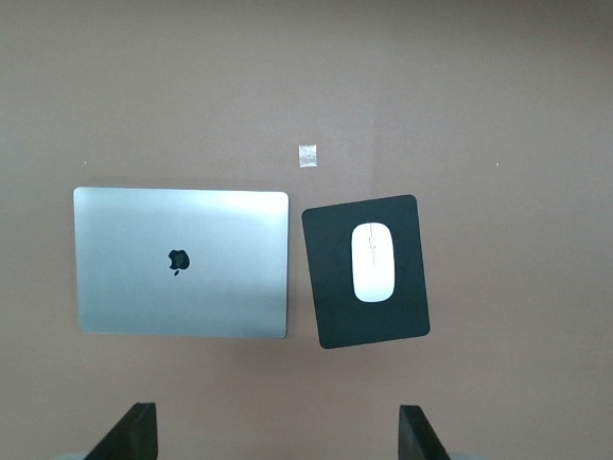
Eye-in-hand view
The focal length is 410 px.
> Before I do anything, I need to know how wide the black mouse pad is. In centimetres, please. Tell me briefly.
Roughly 16.1 centimeters.
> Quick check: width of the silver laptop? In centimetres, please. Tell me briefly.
Roughly 20.8 centimeters.
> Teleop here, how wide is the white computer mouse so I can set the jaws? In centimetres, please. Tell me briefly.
Maybe 5.9 centimeters.
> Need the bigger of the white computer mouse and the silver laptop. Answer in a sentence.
That would be the silver laptop.
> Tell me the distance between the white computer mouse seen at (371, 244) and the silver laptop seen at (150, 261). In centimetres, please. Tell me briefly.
Somewhere around 31.7 centimeters.
